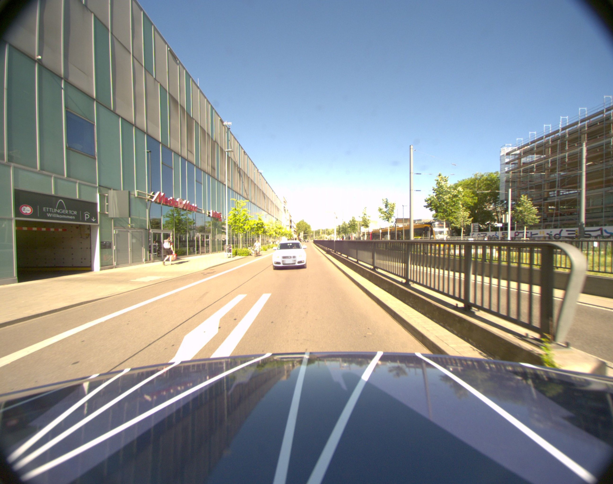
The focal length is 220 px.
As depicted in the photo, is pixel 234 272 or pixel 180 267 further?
pixel 180 267

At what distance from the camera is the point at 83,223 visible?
10.8 meters

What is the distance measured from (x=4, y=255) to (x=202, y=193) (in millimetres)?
16073

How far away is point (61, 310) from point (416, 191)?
22.4 meters

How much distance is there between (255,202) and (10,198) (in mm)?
37762

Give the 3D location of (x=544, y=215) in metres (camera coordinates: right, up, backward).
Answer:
(45.35, 5.49, -41.17)

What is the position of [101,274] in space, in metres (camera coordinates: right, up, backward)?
(-10.92, -1.57, -11.39)

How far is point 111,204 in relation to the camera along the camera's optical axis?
11861 mm

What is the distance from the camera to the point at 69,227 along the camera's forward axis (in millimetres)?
12020

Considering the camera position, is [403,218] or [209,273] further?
[403,218]

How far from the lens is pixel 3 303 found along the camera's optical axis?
6326 millimetres

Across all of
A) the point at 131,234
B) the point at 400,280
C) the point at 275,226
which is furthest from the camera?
the point at 275,226

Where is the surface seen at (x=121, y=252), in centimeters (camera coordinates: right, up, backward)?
(-1130, -46, -1310)

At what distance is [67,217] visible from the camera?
10.1 metres

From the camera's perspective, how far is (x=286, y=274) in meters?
11.0

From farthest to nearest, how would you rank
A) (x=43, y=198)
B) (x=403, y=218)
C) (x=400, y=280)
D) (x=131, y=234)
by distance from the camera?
(x=403, y=218), (x=131, y=234), (x=43, y=198), (x=400, y=280)

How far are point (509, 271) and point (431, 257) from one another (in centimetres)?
151

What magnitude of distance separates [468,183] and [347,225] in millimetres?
33784

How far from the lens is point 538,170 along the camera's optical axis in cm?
4473

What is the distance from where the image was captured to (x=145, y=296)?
7603 mm

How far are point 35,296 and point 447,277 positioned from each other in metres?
11.9

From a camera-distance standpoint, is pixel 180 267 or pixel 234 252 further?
pixel 234 252

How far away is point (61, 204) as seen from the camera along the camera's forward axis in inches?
387
